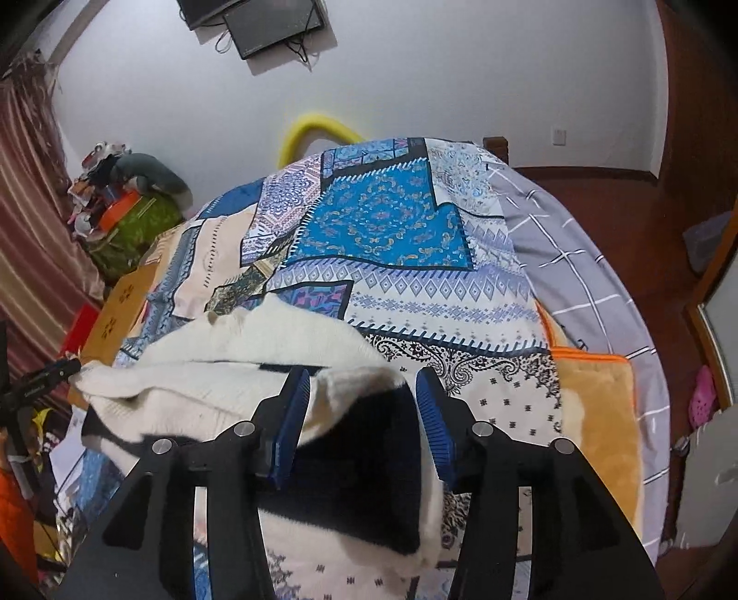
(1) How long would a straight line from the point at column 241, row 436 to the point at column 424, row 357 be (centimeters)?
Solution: Straight line: 20.7 cm.
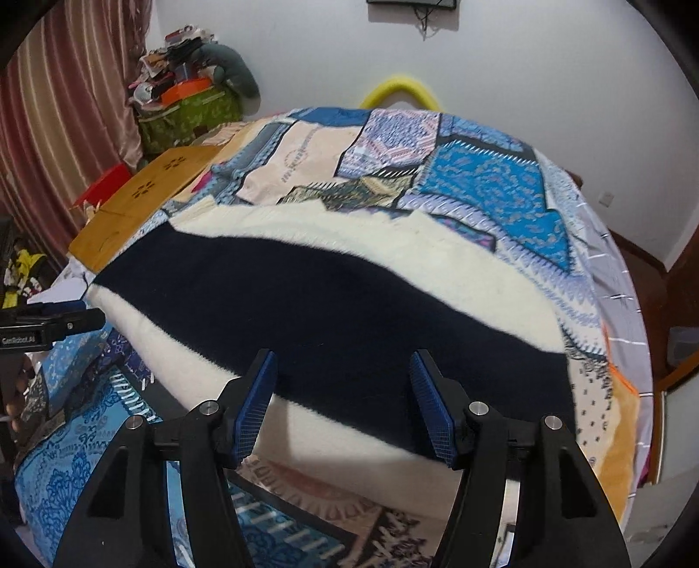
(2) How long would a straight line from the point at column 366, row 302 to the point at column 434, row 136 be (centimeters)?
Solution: Straight line: 49.0 cm.
